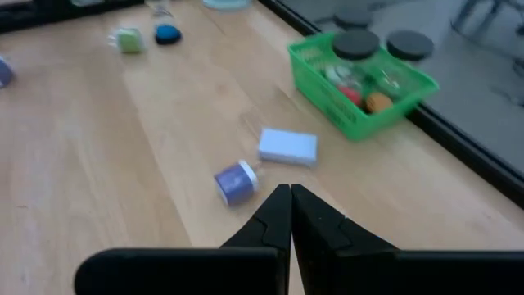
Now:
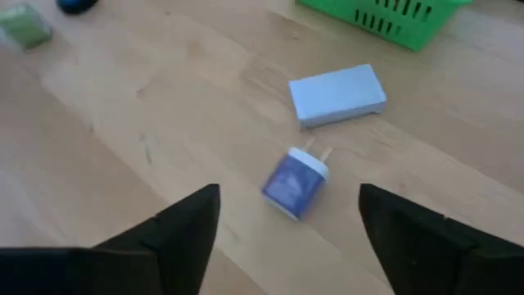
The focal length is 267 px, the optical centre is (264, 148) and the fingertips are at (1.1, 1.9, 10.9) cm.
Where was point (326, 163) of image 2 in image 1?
[258, 177]
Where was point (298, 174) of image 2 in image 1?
[238, 175]
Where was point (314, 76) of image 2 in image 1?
[281, 131]
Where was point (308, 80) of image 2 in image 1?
[276, 132]
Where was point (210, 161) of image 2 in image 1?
[195, 155]
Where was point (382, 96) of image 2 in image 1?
[313, 156]
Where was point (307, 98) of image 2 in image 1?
[268, 140]
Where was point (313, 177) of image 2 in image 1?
[247, 181]
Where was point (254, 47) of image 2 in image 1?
[256, 101]
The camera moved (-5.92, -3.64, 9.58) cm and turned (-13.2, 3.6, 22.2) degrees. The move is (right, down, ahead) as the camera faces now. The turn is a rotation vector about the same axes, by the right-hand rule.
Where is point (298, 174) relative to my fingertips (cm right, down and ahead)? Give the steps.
Same point in image 1: (238, 175)
Lens distortion: small
With the camera's turn undone = (238, 175) rotated by (13.2, -3.6, -22.2) degrees = (222, 126)
Parallax in x = 222 - 298 = -76 px
Pixels from centre = 222 - 264 = -42 px
Depth = (focal length * move right - pixels from centre * move ahead) / parallax = (267 * (-5.92) - (-42) * 9.58) / (-76) = (-1580.64 - (-402.36)) / (-76) = -1178.28 / (-76) = 15.5 cm
Right of the camera = (x - centre x) * depth / focal length = (298 - 264) * 15.5 / 267 = 2.0 cm
Down from the camera = (y - centre y) * depth / focal length = (174 - 148) * 15.5 / 267 = 1.5 cm
From the fingertips = (right, down, depth) - fingertips = (2.0, 1.5, 15.5) - (1.1, 1.9, 10.9) = (0.9, -0.4, 4.6) cm
Between the fingers? no
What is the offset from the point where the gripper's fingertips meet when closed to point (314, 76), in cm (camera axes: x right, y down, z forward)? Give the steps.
Same point in image 1: (281, 131)
Lens distortion: small
With the camera's turn undone = (281, 131) rotated by (13.2, -3.6, -22.2) degrees = (245, 67)
Parallax in x = 245 - 314 = -69 px
Pixels from centre = 245 - 264 = -19 px
Depth = (focal length * move right - pixels from centre * move ahead) / parallax = (267 * (-5.92) - (-19) * 9.58) / (-69) = (-1580.64 - (-182.02)) / (-69) = -1398.62 / (-69) = 20.3 cm
Right of the camera = (x - centre x) * depth / focal length = (314 - 264) * 20.3 / 267 = 3.8 cm
Down from the camera = (y - centre y) * depth / focal length = (76 - 148) * 20.3 / 267 = -5.5 cm
From the fingertips = (right, down, depth) - fingertips = (3.8, -5.5, 20.3) - (1.1, 1.9, 10.9) = (2.7, -7.4, 9.4) cm
Between the fingers? no
